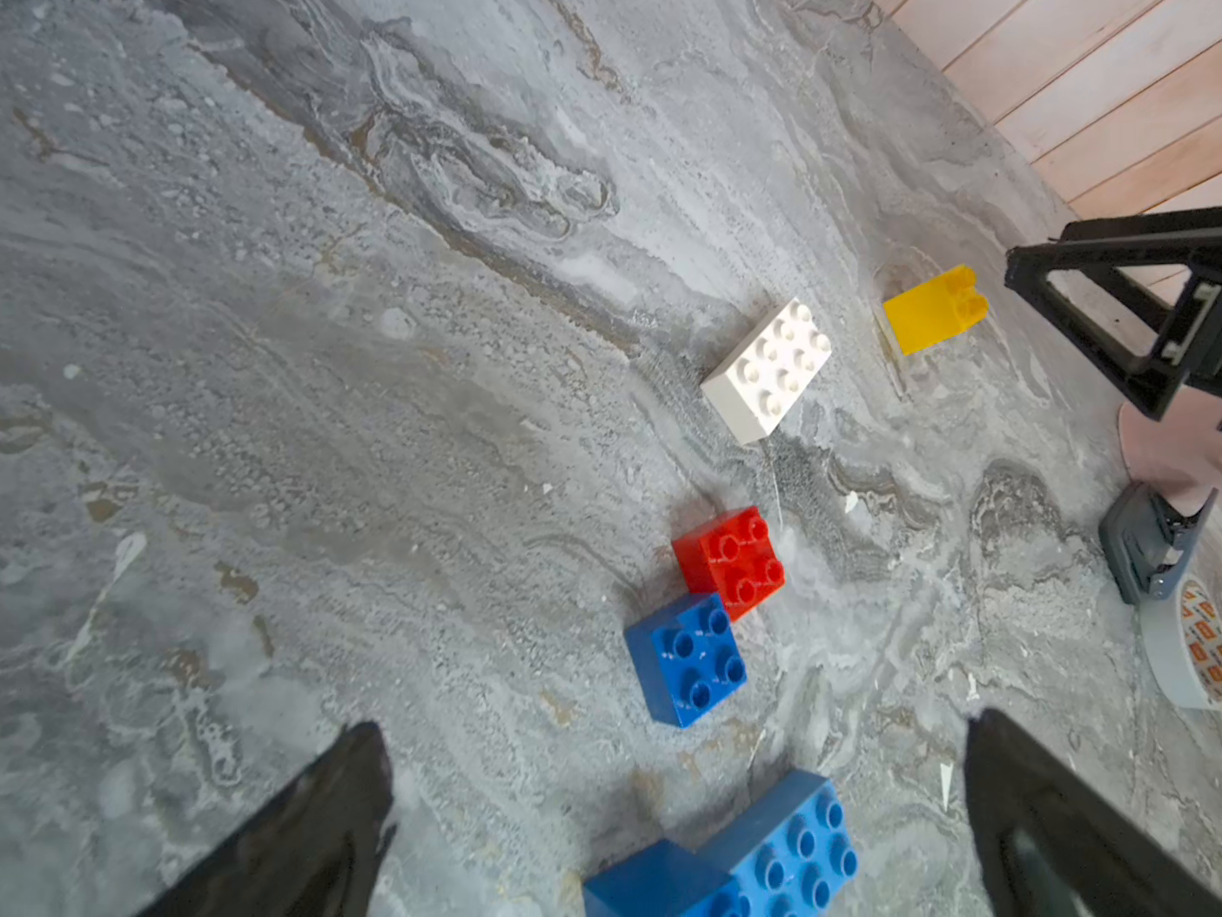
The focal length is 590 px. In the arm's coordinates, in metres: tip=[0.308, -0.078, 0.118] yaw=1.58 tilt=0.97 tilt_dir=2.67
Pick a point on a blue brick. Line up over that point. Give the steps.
Blue brick: pixel (684, 658)
Where the gripper would land: (485, 692)
Offset right in the image ≈ 0.057 m
Offset up in the image ≈ 0.007 m
Image right, in the arm's axes = (cos(yaw), sin(yaw)) = (cos(1.58), sin(1.58)) = (-0.009, 1.000)
Image up, in the arm's axes = (-sin(yaw), cos(yaw)) = (-1.000, -0.009)
Move = offset right · image right + offset up · image up = 0.057 · (-0.009, 1.000) + 0.007 · (-1.000, -0.009) = (-0.008, 0.057) m
New position = tip + move = (0.308, -0.078) + (-0.008, 0.057) = (0.300, -0.021) m
Length of the move = √((-0.008)² + 0.057²) = 0.058 m
Lined up to begin with (within 0.02 m)? 0.058 ≥ 0.02, so no
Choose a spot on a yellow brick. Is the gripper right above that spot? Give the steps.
Yellow brick: pixel (934, 313)
Where the gripper would land: (485, 692)
Offset right in the image ≈ 0.214 m
Offset up in the image ≈ 0.167 m
Image right, in the arm's axes = (cos(yaw), sin(yaw)) = (cos(1.58), sin(1.58)) = (-0.009, 1.000)
Image up, in the arm's axes = (-sin(yaw), cos(yaw)) = (-1.000, -0.009)
Move = offset right · image right + offset up · image up = 0.214 · (-0.009, 1.000) + 0.167 · (-1.000, -0.009) = (-0.169, 0.212) m
New position = tip + move = (0.308, -0.078) + (-0.169, 0.212) = (0.139, 0.134) m
Length of the move = √((-0.169)² + 0.212²) = 0.271 m
Lined up (within 0.02 m)? 0.271 ≥ 0.02, so no
